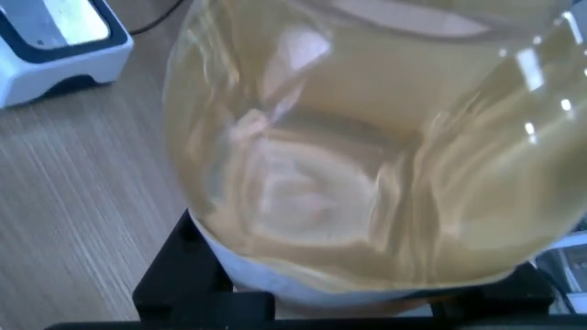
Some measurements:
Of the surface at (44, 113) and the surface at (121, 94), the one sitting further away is the surface at (121, 94).
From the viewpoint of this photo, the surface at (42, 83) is 0.25 meters away.
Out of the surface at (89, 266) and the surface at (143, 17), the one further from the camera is the surface at (143, 17).
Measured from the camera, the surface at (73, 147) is 0.29 meters away.
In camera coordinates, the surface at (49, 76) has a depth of 0.25 meters.
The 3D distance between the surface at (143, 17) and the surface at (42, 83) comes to 0.21 meters.
